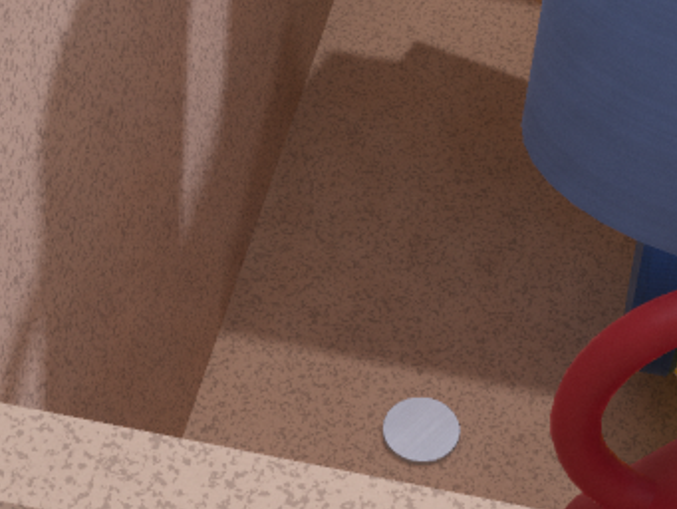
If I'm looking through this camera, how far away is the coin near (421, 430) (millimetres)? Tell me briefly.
The depth is 471 millimetres.
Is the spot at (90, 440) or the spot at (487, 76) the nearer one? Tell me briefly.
Going with the spot at (90, 440).
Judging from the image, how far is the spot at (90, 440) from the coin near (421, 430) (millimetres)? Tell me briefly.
Around 265 millimetres.
